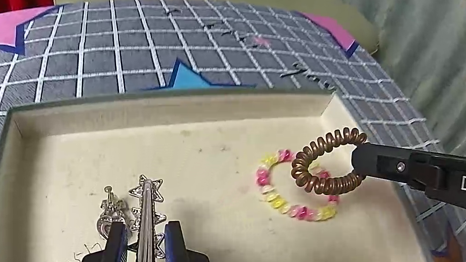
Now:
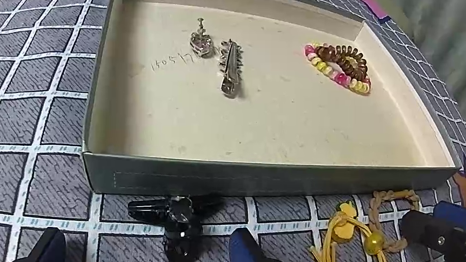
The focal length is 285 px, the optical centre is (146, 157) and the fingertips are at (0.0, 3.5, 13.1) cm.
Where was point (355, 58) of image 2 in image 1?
[320, 158]
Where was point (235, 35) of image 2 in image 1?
[163, 173]
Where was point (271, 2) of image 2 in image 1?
[212, 104]
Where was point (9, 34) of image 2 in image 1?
out of view
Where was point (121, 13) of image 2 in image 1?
[19, 166]
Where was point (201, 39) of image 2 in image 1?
[111, 217]
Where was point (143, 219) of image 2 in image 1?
out of view
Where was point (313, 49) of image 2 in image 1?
[267, 175]
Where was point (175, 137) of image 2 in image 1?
out of view
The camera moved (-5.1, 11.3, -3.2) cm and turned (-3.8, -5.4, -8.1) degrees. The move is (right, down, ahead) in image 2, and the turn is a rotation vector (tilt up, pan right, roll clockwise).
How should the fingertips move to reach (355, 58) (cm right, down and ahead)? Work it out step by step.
Same point in image 1: (320, 158)
Lens distortion: too large to triangulate
Depth by eye ≈ 20.6 cm
Right of the camera ≈ 20.0 cm
Down from the camera ≈ -9.5 cm
Offset = (right, down, depth) - fingertips = (20.0, -9.5, 20.6) - (0.0, 3.5, 13.1) = (20.0, -13.0, 7.5) cm
Would the fingertips close on that exact spot? no
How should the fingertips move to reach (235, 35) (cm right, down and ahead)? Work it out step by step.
Same point in image 1: (163, 173)
Lens distortion: too large to triangulate
Depth by eye ≈ 22.4 cm
Right of the camera ≈ 7.7 cm
Down from the camera ≈ -10.7 cm
Offset = (right, down, depth) - fingertips = (7.7, -10.7, 22.4) - (0.0, 3.5, 13.1) = (7.7, -14.2, 9.3) cm
Would the fingertips close on that exact spot? no
